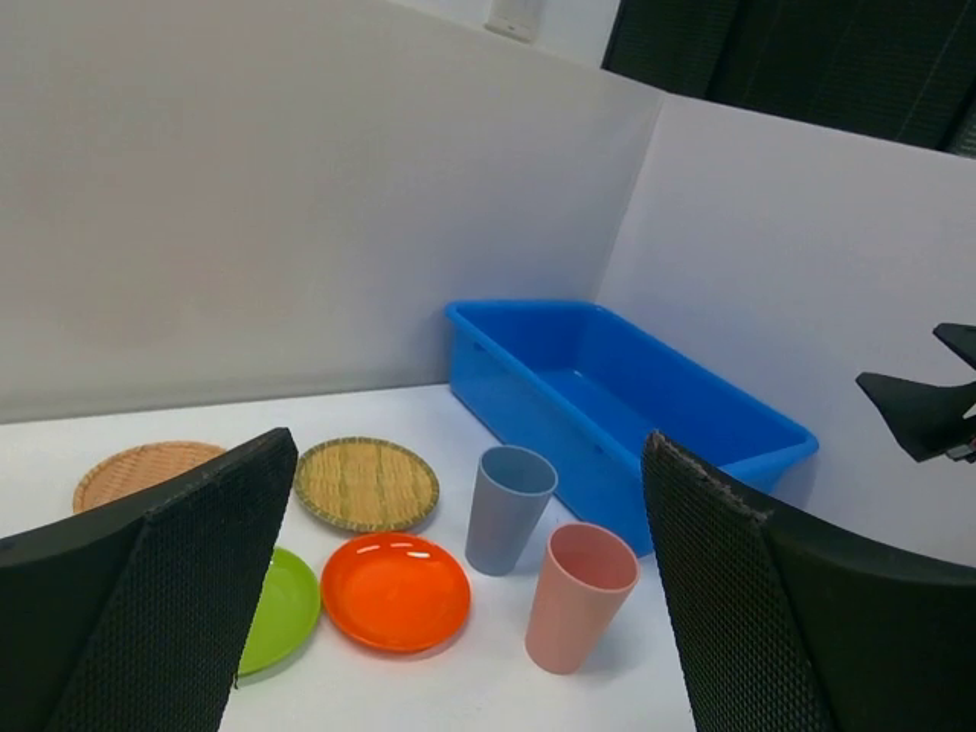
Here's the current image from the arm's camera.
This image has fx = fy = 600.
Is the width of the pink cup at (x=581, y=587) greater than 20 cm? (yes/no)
no
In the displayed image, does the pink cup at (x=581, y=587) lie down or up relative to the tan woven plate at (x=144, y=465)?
down
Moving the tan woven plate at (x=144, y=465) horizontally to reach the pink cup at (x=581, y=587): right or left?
right
